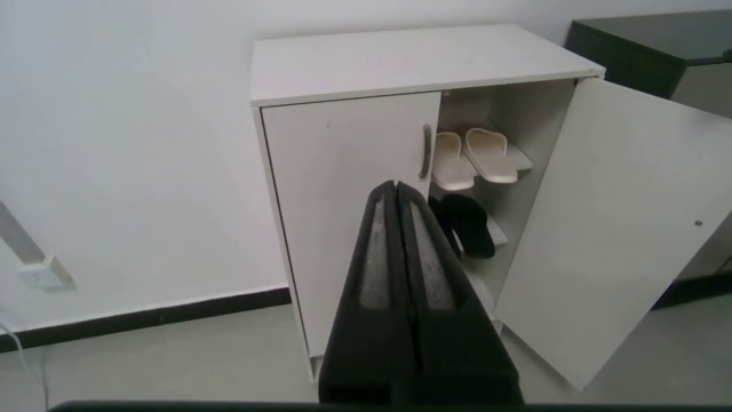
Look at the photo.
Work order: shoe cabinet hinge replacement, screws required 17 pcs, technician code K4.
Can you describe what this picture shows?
A dark gripper points toward a low white cabinet against a pale wall, with one side open to reveal white and black slippers on its shelves.
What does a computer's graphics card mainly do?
It processes and produces the images shown on the screen.
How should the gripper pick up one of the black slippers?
Reach in through the open side, grip the slipper gently by its upper, and pull it straight out without hitting the shelf.
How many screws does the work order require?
The work order requires 17 pcs.
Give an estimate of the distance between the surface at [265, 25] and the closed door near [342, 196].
~32.9 cm
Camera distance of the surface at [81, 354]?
~97.0 cm
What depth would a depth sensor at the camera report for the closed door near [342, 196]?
~55.3 cm
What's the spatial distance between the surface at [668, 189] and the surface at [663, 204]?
~2.3 cm
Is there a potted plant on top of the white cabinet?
No, the top of the white cabinet is bare.
